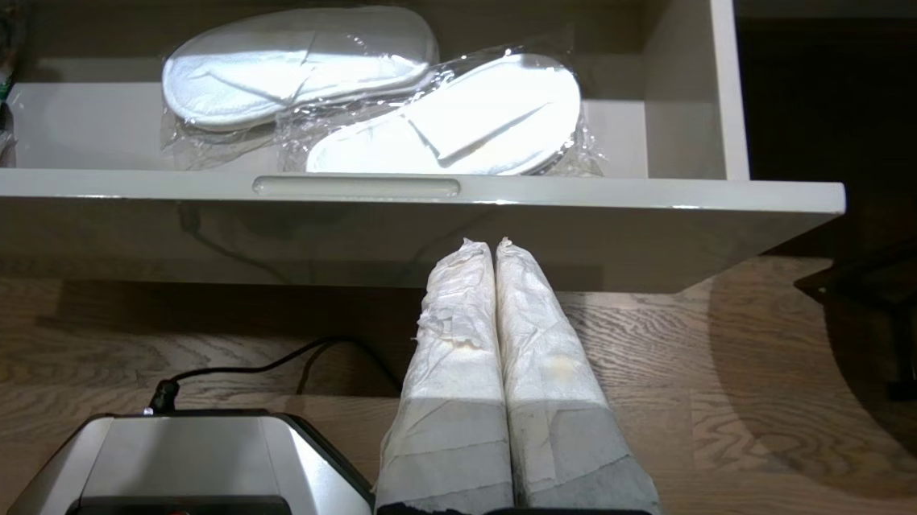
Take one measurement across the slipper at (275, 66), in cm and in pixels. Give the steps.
Physical span ≈ 26.9 cm
Edges: (164, 92), (430, 31)
Span in the image = √((430 - 164)² + (92 - 31)²) = 273 px
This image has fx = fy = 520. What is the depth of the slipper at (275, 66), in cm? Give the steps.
Depth = focal length · physical span / span in the image = 520 · 26.9 / 273 = 51.2 cm
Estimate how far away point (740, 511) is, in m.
0.825
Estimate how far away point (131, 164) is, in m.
0.536
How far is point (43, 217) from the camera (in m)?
0.342
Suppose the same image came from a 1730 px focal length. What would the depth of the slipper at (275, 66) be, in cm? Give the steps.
Depth = focal length · physical span / span in the image = 1730 · 26.9 / 273 = 170.5 cm
